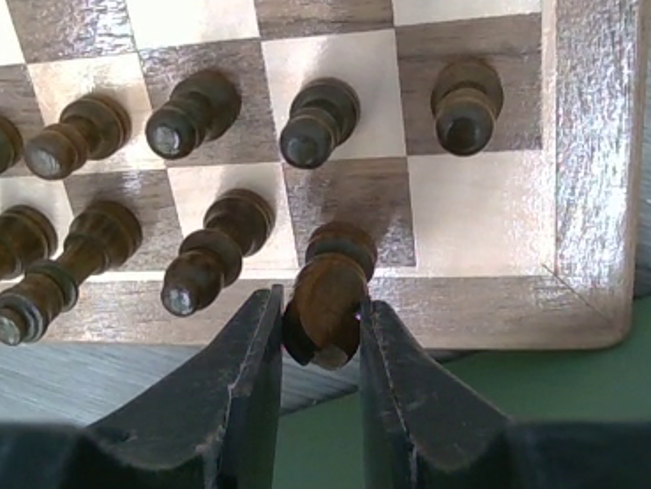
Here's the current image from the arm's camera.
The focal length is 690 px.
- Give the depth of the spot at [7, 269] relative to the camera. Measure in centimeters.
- 17.8 centimeters
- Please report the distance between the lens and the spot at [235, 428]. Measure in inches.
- 3.1 inches
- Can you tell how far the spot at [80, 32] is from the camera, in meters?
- 0.162 meters
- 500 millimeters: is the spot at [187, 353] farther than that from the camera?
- no
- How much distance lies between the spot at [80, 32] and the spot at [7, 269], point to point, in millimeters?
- 63 millimeters
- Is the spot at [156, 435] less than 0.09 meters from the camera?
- yes
